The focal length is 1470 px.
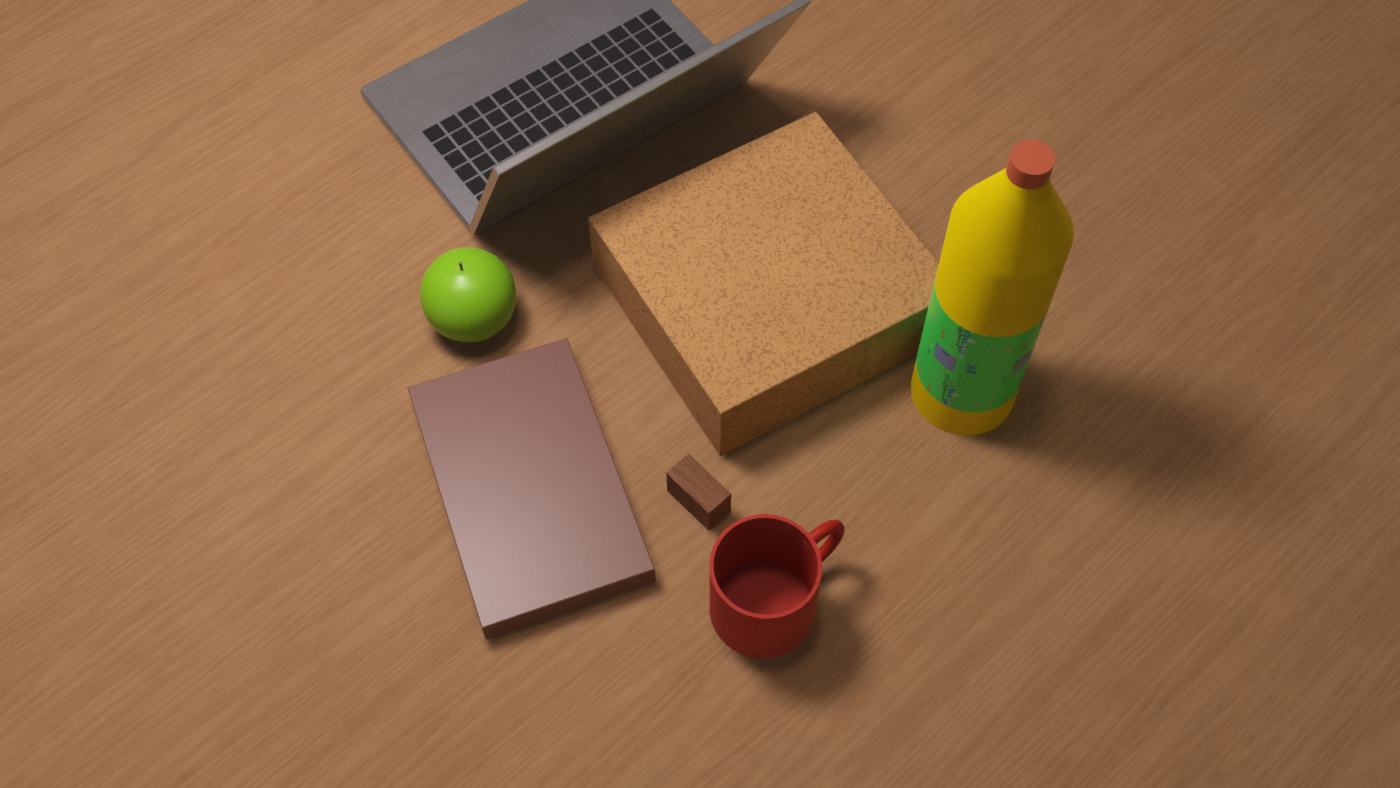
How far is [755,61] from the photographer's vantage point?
1337 millimetres

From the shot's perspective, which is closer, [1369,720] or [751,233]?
[1369,720]

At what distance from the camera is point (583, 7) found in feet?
4.757

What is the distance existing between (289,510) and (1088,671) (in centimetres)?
64.6

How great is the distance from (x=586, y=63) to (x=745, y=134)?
0.172m

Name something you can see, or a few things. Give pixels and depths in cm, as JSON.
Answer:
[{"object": "laptop", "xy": [551, 88], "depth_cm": 139.7}, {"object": "mug", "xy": [767, 582], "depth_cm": 115.5}]

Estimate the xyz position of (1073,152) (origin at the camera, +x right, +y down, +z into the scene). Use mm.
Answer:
(349, -226, 1372)

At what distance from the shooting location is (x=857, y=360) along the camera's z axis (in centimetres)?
120.8

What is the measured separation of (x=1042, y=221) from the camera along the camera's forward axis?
39.43 inches

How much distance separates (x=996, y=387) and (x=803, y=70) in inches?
16.90

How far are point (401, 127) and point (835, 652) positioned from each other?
0.640 m

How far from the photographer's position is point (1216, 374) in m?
1.252

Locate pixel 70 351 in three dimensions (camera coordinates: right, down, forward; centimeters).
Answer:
(-54.5, -3.7, 126.9)

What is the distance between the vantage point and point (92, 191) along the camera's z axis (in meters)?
1.355

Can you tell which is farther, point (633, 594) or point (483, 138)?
point (483, 138)

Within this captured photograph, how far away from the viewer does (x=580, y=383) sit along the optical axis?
1.221 metres

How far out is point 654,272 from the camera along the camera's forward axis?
3.993 ft

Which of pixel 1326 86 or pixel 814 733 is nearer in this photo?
pixel 814 733
